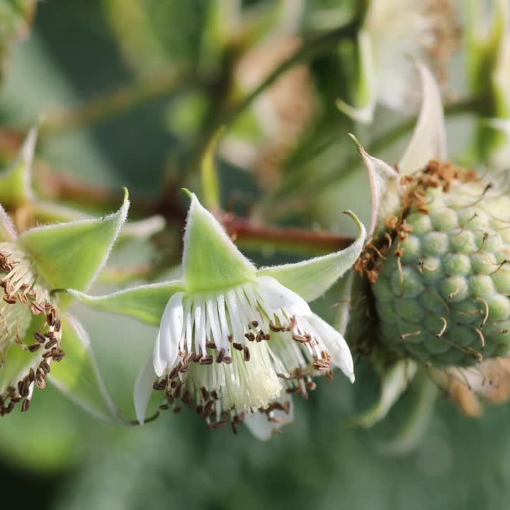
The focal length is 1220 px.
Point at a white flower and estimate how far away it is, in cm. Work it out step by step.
Position in the image: (236, 329)
Edges: (73, 294), (334, 329)
Span in pixels = √((334 − 73)² + (329 − 294)²) = 263 px
True span ≈ 1.5 cm
Depth = focal length × true span / span in pixels = 1220 × 1.5 / 263 = 7.0 cm
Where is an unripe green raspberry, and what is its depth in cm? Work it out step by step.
Position in the image: (460, 270)
Edges: (450, 165), (467, 365)
Span in pixels = √((467 − 450)² + (365 − 165)²) = 201 px
True span ≈ 1.2 cm
Depth = focal length × true span / span in pixels = 1220 × 1.2 / 201 = 7.3 cm
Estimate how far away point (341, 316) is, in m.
0.073
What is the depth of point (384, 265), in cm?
7.4
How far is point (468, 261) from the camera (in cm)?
7.3
